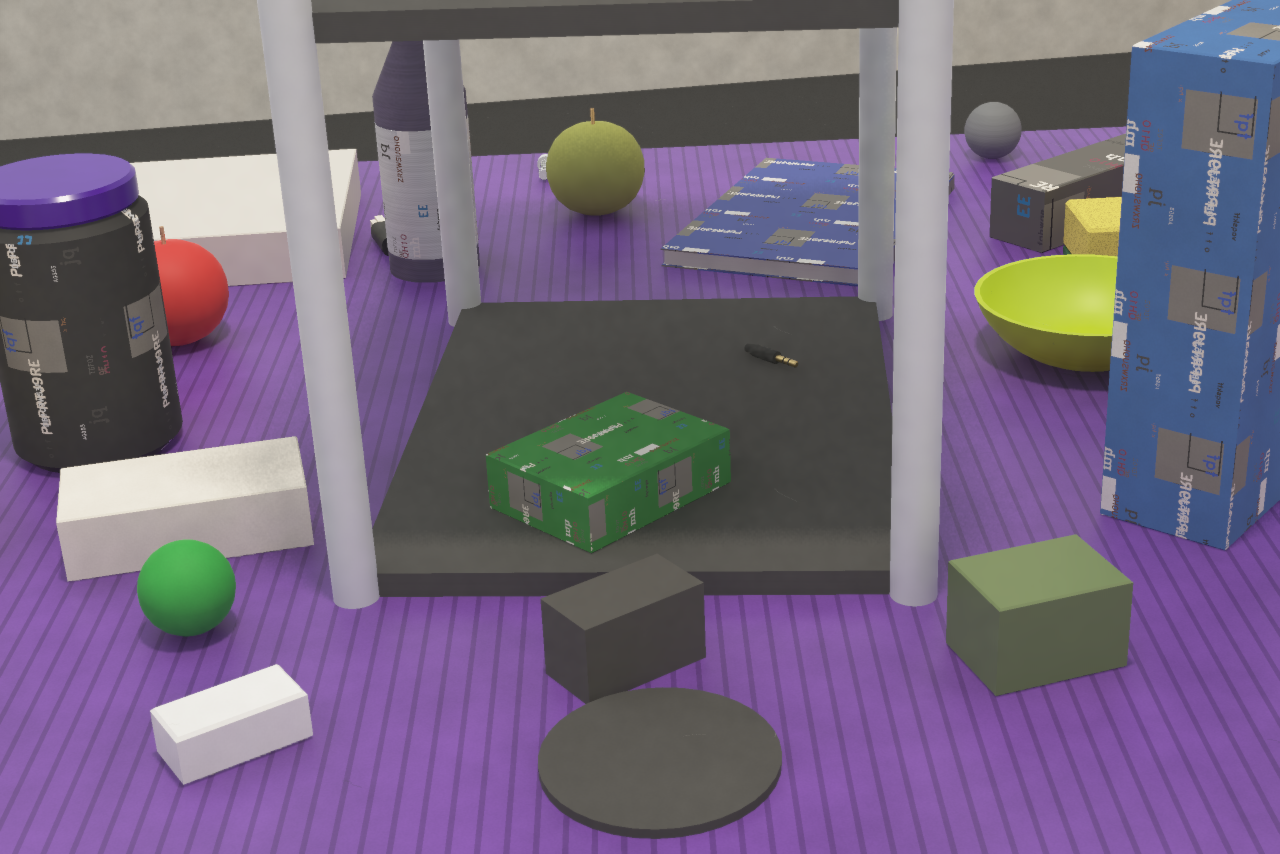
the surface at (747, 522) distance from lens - 82 cm
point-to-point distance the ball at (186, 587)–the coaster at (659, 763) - 21 cm
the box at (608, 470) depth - 81 cm
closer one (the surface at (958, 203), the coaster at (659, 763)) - The coaster at (659, 763)
